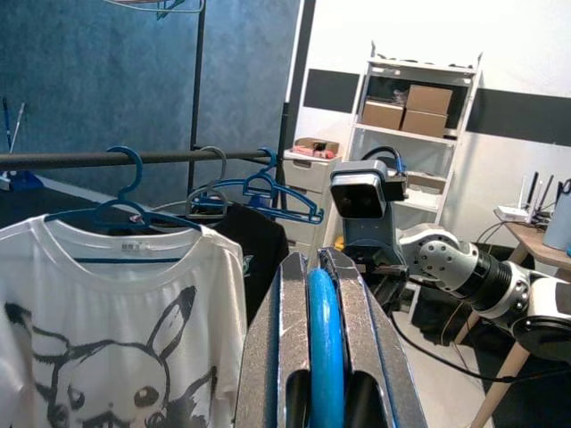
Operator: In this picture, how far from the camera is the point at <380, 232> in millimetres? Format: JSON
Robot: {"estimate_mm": 331}
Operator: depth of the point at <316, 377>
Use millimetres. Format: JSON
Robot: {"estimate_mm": 65}
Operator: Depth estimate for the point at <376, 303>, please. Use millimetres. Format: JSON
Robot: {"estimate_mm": 82}
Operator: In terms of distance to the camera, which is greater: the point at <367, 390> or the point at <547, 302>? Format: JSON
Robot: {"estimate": "point at <547, 302>"}
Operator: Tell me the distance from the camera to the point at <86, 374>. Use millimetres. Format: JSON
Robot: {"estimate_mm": 485}
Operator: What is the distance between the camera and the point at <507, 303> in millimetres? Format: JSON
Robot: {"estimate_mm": 375}
